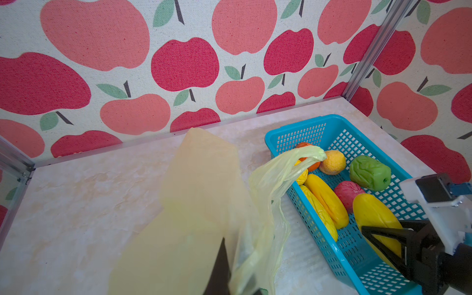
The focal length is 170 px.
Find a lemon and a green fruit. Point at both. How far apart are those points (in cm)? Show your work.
Lemon: at (333, 165), depth ≈ 44.2 cm
Green fruit: at (369, 173), depth ≈ 37.3 cm
Difference in the image plane ≈ 4.0 cm
Depth difference = 44.2 − 37.3 = 6.9 cm
Distance = √(difference in the image plane² + depth difference²) = √(4.0² + 6.9²) = 8.0 cm
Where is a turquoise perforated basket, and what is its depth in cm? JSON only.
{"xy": [359, 268], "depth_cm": 33.8}
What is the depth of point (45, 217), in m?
0.378
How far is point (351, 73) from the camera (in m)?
0.708
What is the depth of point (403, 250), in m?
0.253
